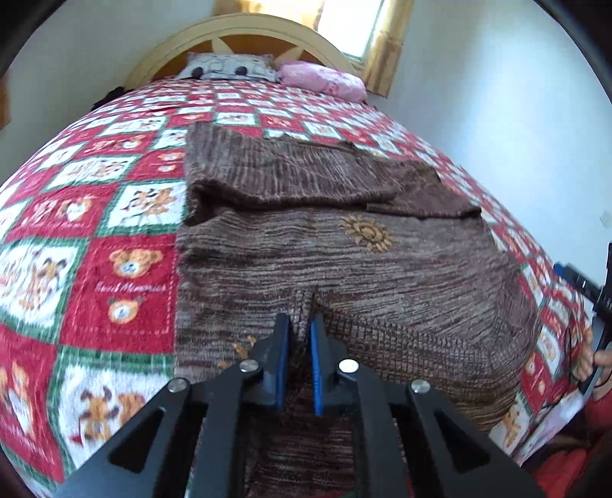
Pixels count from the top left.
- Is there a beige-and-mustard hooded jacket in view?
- No
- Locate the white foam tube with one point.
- I can't see the white foam tube here.
- Checking: how far is the grey pillow seen at 226,67 from the surface at 327,290?
- Just about 1479 mm.
- Compare the surface at 285,214 with the brown knitted sweater seen at 344,268: which one is closer to the camera?
- That would be the brown knitted sweater seen at 344,268.
- Please report the distance between the lens and the pink pillow.
- It's roughly 1088 mm from the lens.
